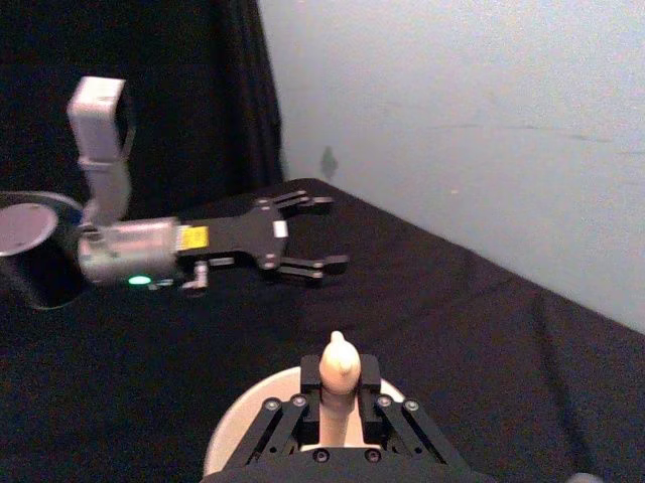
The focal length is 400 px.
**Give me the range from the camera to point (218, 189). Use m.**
0.976 m

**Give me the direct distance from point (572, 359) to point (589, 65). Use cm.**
26.6 cm

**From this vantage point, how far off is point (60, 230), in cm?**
33.0 cm

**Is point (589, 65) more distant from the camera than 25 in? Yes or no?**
no

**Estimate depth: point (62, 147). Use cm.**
78.5 cm

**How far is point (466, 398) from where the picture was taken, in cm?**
33.6 cm

